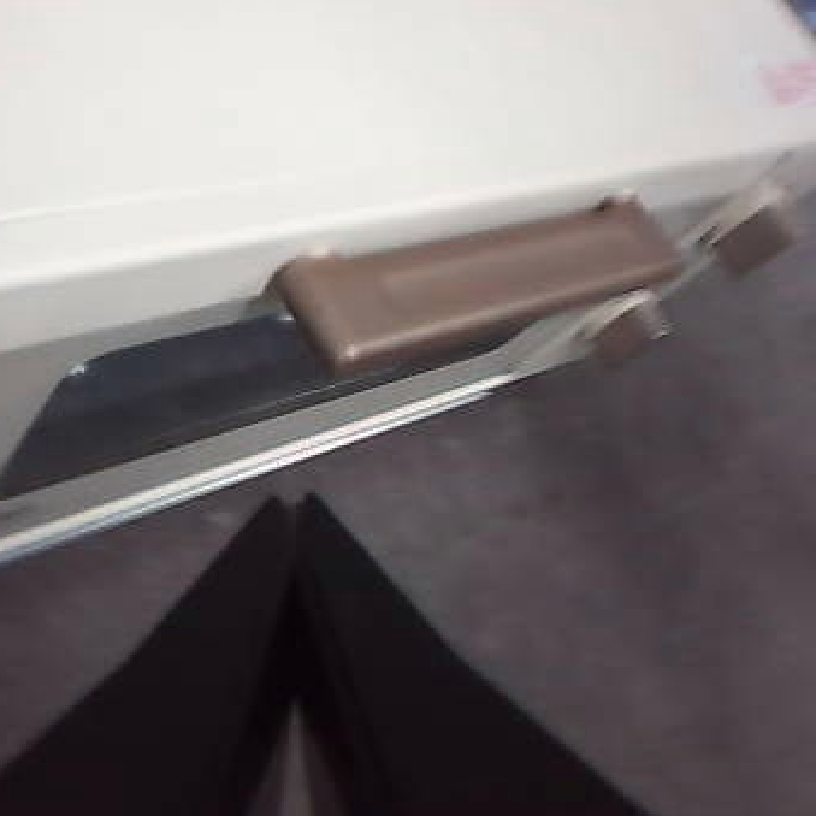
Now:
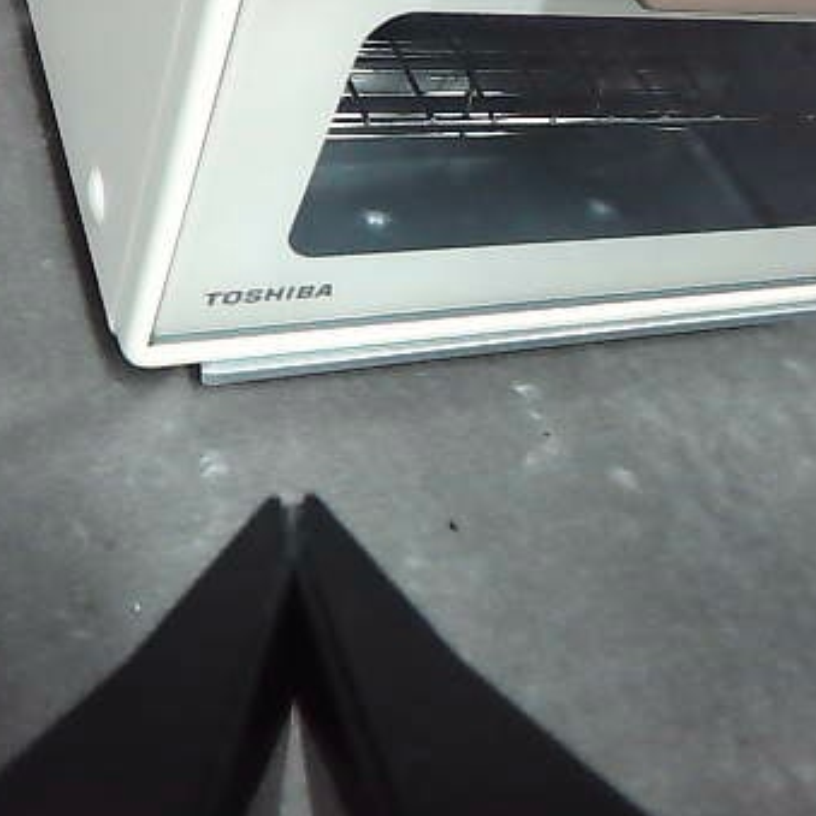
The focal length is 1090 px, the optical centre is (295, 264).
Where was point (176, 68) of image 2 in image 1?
out of view
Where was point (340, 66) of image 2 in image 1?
[37, 398]
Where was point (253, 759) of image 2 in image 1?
on the gripper
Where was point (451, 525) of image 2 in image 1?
hidden
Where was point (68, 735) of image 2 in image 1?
on the gripper
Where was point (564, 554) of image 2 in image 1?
hidden
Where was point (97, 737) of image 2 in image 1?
on the gripper
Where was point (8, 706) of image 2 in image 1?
out of view
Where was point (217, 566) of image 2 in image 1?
on the gripper
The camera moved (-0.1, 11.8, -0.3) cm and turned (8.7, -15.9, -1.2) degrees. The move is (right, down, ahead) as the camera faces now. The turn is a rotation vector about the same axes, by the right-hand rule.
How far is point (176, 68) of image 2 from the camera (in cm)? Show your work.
Match in image 1: out of view, so can't triangulate
Estimated depth ≈ 25.7 cm
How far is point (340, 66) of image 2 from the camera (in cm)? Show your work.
Match in image 1: (37, 398)
Lens distortion: small
Corrected for the turn = (37, 398) rotated by (-8.7, 15.9, 1.2) degrees = (337, 563)
Disparity in y = 563 - 66 = 497 px
Pixels from centre = 563 - 264 = 299 px
Depth = (focal length × move down - pixels from centre × move ahead) / disparity = (1090 × 11.8 - 299 × (-0.3)) / 497 = (12862 - (-89.7)) / 497 = 12951.7 / 497 = 26.1 cm
